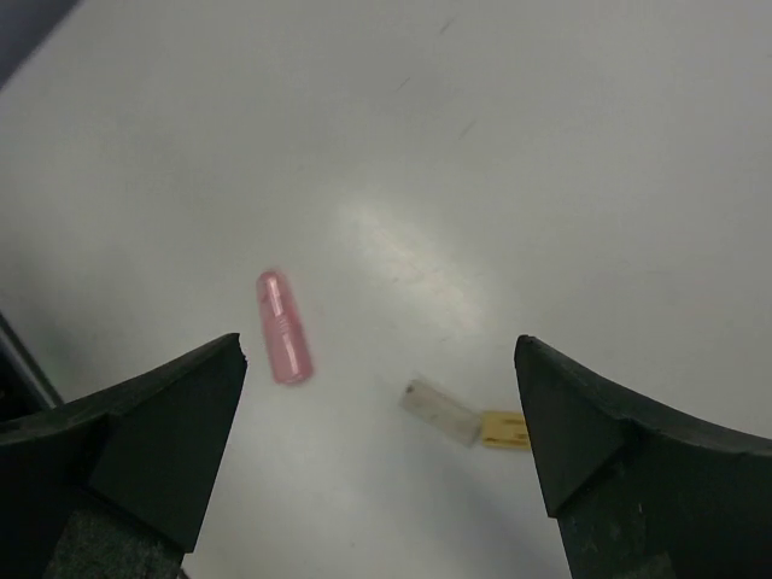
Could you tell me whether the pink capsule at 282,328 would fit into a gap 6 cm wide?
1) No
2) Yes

2

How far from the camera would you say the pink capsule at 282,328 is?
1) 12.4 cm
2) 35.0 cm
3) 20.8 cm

2

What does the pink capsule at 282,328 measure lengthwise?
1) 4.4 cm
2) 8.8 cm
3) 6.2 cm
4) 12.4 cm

2

